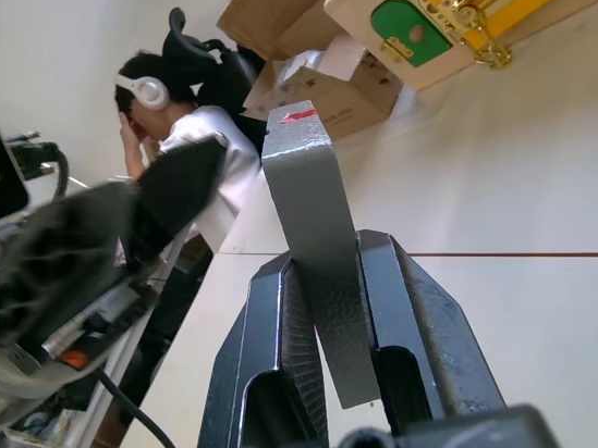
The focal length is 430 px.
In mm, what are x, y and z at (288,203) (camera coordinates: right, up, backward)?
(-2, 4, -88)

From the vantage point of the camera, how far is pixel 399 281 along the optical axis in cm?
7.3

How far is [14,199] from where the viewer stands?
16.1cm

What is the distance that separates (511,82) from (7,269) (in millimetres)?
356

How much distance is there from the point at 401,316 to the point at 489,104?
32.8cm

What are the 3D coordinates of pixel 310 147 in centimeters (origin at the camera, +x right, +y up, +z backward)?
(0.2, 1.5, -8.7)

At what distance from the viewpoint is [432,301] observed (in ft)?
0.228

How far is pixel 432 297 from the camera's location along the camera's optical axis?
71 mm

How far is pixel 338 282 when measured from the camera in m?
0.092

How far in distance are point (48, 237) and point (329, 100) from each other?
0.377 metres

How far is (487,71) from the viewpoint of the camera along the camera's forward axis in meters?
0.373

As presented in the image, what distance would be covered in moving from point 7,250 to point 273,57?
51.3 centimetres

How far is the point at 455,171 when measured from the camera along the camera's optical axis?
1.074 ft

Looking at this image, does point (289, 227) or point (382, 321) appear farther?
point (289, 227)

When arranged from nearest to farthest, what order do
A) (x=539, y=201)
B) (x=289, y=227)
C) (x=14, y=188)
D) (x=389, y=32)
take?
(x=289, y=227), (x=14, y=188), (x=539, y=201), (x=389, y=32)

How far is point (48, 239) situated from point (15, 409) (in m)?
0.091

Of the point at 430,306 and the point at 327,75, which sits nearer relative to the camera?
the point at 430,306

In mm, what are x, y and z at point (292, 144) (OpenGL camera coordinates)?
(-1, 17, -92)

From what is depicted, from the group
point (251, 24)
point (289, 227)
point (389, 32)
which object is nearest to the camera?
point (289, 227)

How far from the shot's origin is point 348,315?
0.310 ft

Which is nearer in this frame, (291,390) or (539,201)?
(291,390)

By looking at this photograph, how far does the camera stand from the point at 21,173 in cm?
16.6
